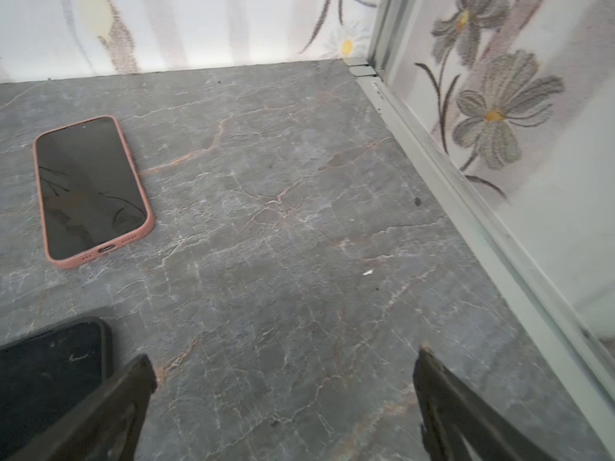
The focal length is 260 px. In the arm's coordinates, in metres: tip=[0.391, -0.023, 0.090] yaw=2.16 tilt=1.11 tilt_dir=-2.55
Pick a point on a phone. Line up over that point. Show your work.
Phone: pixel (93, 202)
Spot straight below the gripper: (277, 394)
Error right in the picture ~ -0.151 m
Error up in the picture ~ 0.124 m
Picture right, in the arm's axes = (cos(yaw), sin(yaw)) = (cos(2.16), sin(2.16)) = (-0.556, 0.831)
Picture up, in the arm's axes = (-sin(yaw), cos(yaw)) = (-0.831, -0.556)
Move = error right * picture right + error up * picture up = -0.151 * (-0.556, 0.831) + 0.124 * (-0.831, -0.556) = (-0.019, -0.194) m
Target = tip + move = (0.391, -0.023) + (-0.019, -0.194) = (0.372, -0.217) m
Distance to move = sqrt((-0.019)**2 + (-0.194)**2) = 0.195 m
Lined up before moving (within 0.02 m)? 0.195 >= 0.02, so no
